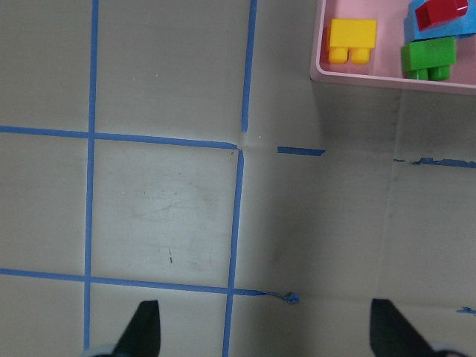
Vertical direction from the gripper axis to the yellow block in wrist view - up
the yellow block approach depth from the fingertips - 35.4 cm
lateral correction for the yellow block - 14.6 cm right
